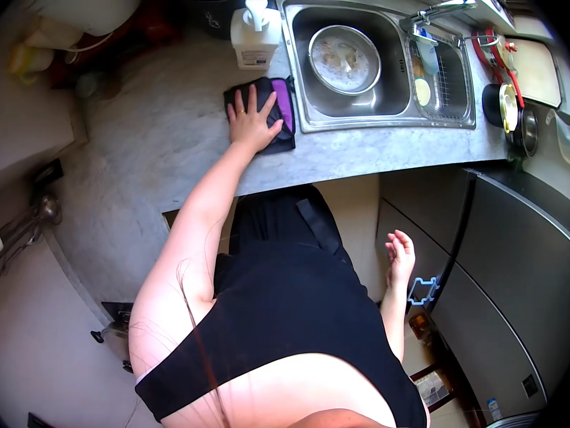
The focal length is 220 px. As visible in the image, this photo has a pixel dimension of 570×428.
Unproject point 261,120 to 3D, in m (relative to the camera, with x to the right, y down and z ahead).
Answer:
(-0.053, -0.225, 0.488)

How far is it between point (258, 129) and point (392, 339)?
57.5 cm

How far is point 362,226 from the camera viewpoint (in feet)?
7.041

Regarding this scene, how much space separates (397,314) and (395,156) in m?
0.455

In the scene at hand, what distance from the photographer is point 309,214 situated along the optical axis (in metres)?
0.519

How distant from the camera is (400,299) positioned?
417 mm

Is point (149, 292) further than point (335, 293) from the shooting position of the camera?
No

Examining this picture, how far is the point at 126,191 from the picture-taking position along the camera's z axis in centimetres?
53.1

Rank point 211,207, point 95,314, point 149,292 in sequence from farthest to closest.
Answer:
point 95,314 > point 211,207 > point 149,292

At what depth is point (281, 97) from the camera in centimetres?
47.8

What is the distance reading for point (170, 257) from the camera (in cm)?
24.8

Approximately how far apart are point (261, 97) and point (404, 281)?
1.776 feet

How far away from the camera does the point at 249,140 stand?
18.53 inches

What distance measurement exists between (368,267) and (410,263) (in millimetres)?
1452

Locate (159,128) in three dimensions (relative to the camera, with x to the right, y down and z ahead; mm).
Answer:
(-330, -234, 480)

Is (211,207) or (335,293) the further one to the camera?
(211,207)

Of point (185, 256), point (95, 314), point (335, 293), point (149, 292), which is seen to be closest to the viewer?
point (149, 292)

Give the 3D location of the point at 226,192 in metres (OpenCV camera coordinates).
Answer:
(-0.110, -0.042, 0.399)

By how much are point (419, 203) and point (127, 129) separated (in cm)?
175.6

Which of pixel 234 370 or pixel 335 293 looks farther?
pixel 335 293

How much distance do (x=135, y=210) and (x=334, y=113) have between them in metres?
0.770

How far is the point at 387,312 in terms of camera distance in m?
0.416

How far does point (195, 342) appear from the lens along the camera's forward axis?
15.1 cm
